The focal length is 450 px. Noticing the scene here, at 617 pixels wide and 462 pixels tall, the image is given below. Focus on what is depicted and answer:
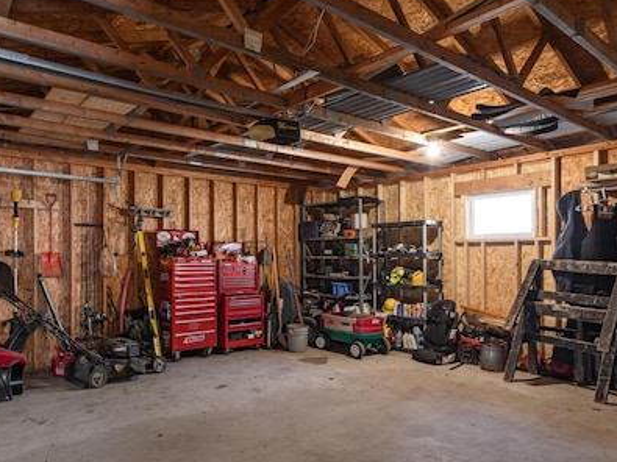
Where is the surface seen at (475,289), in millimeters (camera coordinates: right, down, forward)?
(2284, 833, 6577)

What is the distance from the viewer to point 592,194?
17.9ft

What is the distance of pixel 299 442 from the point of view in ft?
10.7

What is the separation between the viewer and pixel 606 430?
381 centimetres

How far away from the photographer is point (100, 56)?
2854 mm

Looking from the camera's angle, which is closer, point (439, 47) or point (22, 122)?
point (439, 47)

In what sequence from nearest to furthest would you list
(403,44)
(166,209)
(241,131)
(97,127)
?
(403,44), (97,127), (241,131), (166,209)

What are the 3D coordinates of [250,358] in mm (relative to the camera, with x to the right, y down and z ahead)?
(-804, 1748, 6054)

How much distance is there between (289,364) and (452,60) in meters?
3.98

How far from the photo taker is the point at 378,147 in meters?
5.79

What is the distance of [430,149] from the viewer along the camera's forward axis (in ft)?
18.9

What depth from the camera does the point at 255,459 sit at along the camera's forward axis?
9.63ft

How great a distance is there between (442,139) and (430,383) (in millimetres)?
2755

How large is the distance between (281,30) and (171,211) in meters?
3.02

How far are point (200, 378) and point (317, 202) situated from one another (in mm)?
4217

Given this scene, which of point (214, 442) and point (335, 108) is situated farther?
point (335, 108)

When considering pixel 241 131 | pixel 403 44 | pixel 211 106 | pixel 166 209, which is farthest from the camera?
pixel 166 209

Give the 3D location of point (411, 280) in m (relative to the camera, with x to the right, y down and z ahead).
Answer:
(1.50, 0.75, 6.96)

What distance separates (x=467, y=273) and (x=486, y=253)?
384mm

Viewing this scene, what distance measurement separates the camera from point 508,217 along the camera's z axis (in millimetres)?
6364

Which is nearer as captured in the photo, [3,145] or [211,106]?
[211,106]

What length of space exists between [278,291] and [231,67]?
3.55 metres

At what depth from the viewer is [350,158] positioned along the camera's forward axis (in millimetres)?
6446
